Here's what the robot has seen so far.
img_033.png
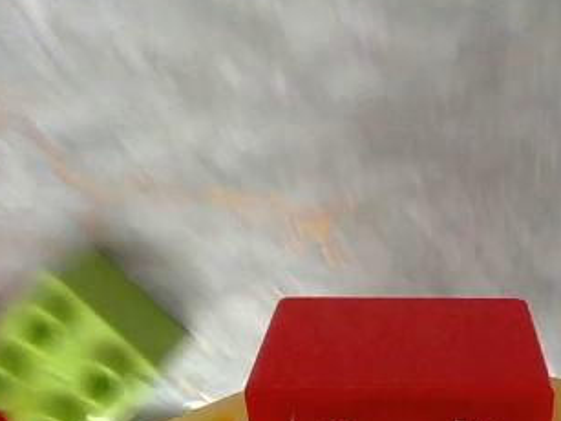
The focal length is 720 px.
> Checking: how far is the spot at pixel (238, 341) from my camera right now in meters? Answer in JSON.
{"answer_m": 0.17}
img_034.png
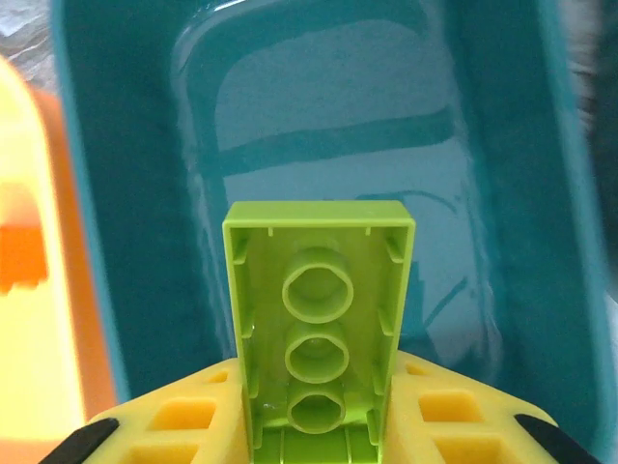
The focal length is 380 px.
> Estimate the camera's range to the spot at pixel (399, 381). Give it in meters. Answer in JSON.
{"answer_m": 0.07}
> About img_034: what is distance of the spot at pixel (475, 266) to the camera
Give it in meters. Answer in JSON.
{"answer_m": 0.17}
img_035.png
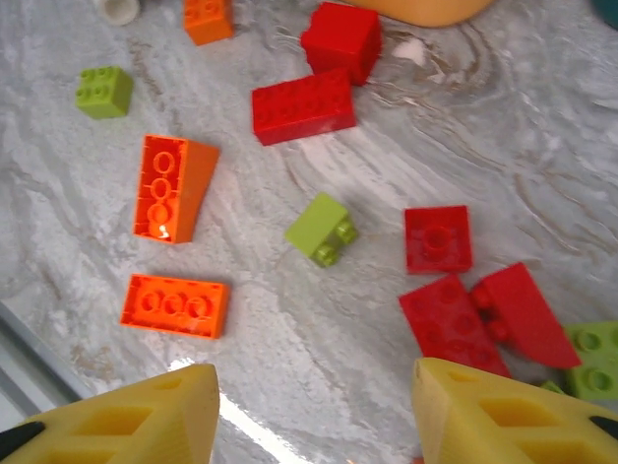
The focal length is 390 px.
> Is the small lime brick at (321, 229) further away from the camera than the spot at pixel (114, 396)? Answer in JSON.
{"answer": true}
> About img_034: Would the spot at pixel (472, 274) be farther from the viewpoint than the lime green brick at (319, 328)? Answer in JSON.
{"answer": true}
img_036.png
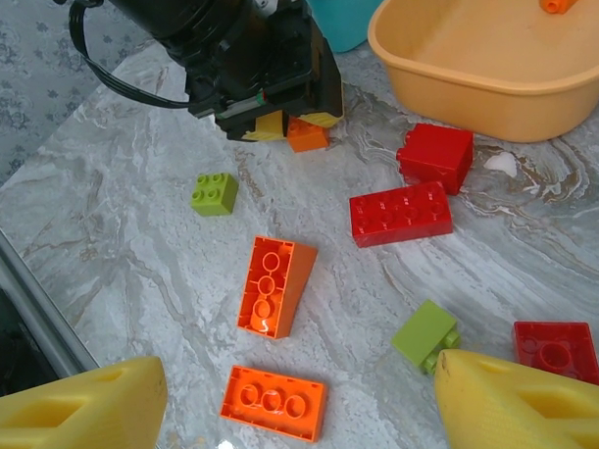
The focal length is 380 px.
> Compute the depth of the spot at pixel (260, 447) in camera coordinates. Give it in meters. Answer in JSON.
{"answer_m": 0.23}
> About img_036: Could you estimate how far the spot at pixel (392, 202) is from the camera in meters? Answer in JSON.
{"answer_m": 0.26}
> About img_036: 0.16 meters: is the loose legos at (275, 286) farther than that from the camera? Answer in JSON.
{"answer": true}
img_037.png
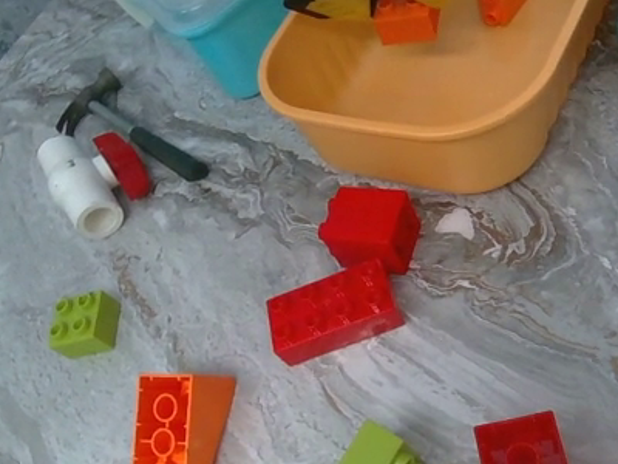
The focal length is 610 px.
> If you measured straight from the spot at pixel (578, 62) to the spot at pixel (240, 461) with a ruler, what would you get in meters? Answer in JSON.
{"answer_m": 0.27}
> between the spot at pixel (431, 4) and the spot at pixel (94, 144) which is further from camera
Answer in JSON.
{"answer": "spot at pixel (94, 144)"}
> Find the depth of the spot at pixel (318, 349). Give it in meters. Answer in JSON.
{"answer_m": 0.30}
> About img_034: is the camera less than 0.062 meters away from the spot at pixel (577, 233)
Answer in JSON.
{"answer": false}
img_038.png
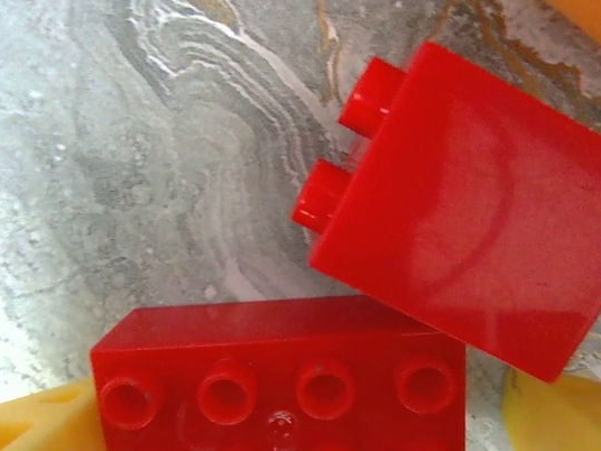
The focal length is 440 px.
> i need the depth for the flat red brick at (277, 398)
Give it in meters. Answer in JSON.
{"answer_m": 0.07}
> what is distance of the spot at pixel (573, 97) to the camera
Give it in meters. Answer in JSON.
{"answer_m": 0.08}
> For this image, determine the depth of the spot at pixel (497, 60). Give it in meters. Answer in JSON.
{"answer_m": 0.08}
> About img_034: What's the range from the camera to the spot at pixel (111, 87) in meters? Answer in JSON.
{"answer_m": 0.15}
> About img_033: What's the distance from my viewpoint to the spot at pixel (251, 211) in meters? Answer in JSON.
{"answer_m": 0.16}
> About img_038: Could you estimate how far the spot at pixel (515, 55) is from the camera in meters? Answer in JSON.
{"answer_m": 0.08}
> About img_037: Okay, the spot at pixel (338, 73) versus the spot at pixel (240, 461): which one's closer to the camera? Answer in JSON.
{"answer": "spot at pixel (240, 461)"}
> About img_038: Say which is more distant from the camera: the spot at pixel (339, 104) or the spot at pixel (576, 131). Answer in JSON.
{"answer": "spot at pixel (339, 104)"}
